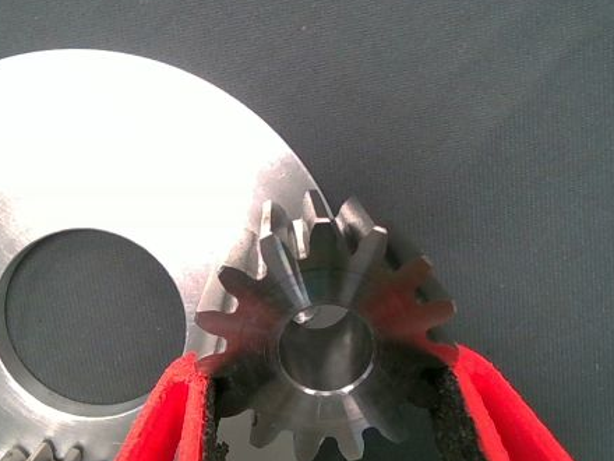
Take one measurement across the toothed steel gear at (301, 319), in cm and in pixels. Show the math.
True span ≈ 3.7 cm
Edge pixels: (224, 266), (413, 397)
Span in the image = √((413 − 224)² + (397 − 266)²) = 230 px
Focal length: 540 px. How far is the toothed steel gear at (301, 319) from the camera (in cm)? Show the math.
Distance from the camera = focal length × true span / span in the image = 540 × 3.7 / 230 = 8.7 cm
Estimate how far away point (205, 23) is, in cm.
13.1
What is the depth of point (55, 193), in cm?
13.0
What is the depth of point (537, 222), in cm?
14.0
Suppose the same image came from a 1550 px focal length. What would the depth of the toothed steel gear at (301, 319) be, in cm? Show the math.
Distance from the camera = focal length × true span / span in the image = 1550 × 3.7 / 230 = 24.9 cm
